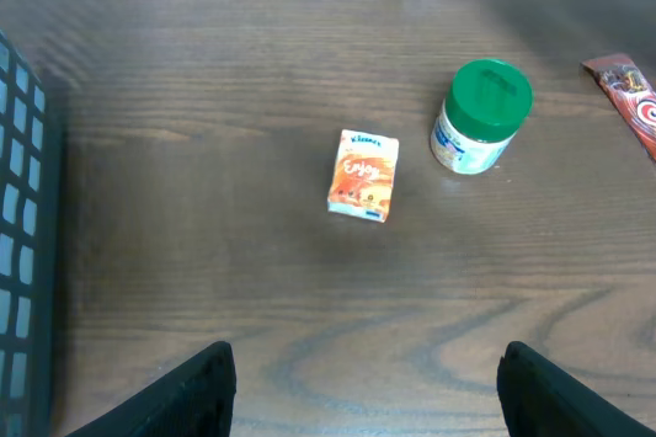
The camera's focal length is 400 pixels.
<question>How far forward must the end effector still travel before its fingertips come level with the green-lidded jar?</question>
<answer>9.7 inches</answer>
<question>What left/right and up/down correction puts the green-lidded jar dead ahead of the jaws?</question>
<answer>Right 3.7 inches, then up 0.6 inches</answer>
